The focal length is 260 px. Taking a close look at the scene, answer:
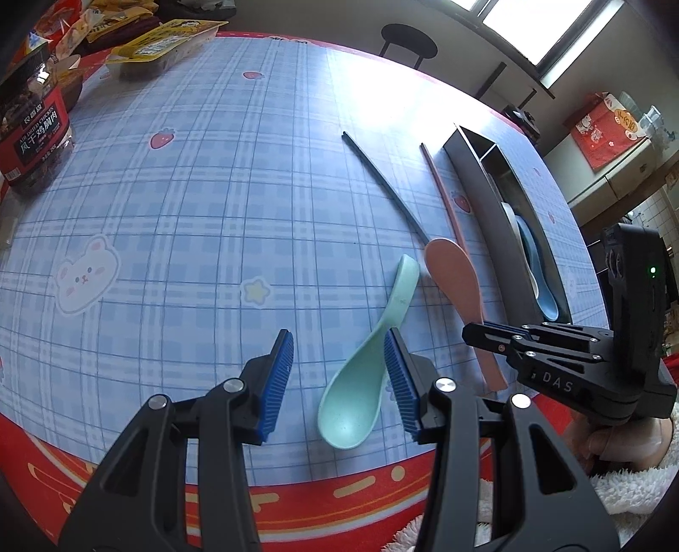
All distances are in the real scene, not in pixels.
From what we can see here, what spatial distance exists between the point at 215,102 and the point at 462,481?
33.1 centimetres

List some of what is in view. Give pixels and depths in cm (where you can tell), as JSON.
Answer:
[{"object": "green spoon", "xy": [361, 382], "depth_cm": 14.6}, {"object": "table", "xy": [191, 191], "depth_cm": 17.0}, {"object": "stool", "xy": [408, 43]}, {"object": "dark jar", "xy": [34, 128]}]

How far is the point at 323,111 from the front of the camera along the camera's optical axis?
0.844 feet

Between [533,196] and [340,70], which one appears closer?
[340,70]

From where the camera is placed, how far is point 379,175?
0.766ft

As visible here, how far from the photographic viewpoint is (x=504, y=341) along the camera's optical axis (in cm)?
15.3

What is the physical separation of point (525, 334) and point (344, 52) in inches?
20.83

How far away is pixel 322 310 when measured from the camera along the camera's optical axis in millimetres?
170

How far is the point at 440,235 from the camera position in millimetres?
233

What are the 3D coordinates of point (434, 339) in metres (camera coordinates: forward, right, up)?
(0.189, 0.074, -0.052)

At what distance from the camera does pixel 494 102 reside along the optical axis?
1.15 meters

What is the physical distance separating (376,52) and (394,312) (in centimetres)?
128.7

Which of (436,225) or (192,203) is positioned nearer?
(192,203)

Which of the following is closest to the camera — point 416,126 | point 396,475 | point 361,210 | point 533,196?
point 396,475

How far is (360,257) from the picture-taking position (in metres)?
0.20

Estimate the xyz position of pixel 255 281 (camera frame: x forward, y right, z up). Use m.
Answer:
(0.162, -0.054, -0.006)

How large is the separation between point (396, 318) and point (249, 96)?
0.28 metres

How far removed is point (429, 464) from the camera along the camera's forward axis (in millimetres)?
147
